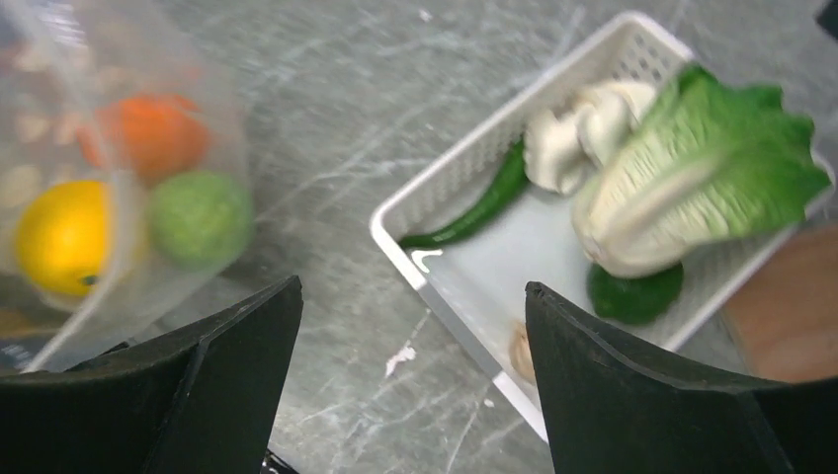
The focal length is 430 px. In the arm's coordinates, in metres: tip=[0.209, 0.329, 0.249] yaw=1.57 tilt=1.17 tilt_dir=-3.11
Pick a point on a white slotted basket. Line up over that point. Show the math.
White slotted basket: at (469, 276)
Where the gripper would land: (438, 335)
Error right in the picture ≈ 0.028 m
Error up in the picture ≈ 0.051 m
Picture right, in the arm's axes = (cos(yaw), sin(yaw)) = (cos(1.57), sin(1.57)) = (0.001, 1.000)
Picture up, in the arm's axes = (-sin(yaw), cos(yaw)) = (-1.000, 0.001)
Move = error right × picture right + error up × picture up = 0.028 × (0.001, 1.000) + 0.051 × (-1.000, 0.001) = (-0.051, 0.028) m
Goal = tip + move = (0.209, 0.329) + (-0.051, 0.028) = (0.158, 0.357) m
Length of the move = √((-0.051)² + 0.028²) = 0.058 m
Already lined up (within 0.02 m)? 0.058 ≥ 0.02, so no
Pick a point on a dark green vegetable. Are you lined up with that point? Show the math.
Dark green vegetable: at (510, 182)
Where the gripper would land: (438, 335)
Error right in the picture ≈ 0.065 m
Error up in the picture ≈ 0.129 m
Picture right, in the arm's axes = (cos(yaw), sin(yaw)) = (cos(1.57), sin(1.57)) = (0.001, 1.000)
Picture up, in the arm's axes = (-sin(yaw), cos(yaw)) = (-1.000, 0.001)
Move = error right × picture right + error up × picture up = 0.065 × (0.001, 1.000) + 0.129 × (-1.000, 0.001) = (-0.129, 0.065) m
Goal = tip + move = (0.209, 0.329) + (-0.129, 0.065) = (0.080, 0.394) m
Length of the move = √((-0.129)² + 0.065²) = 0.144 m
Lined up (within 0.02 m)? 0.144 ≥ 0.02, so no
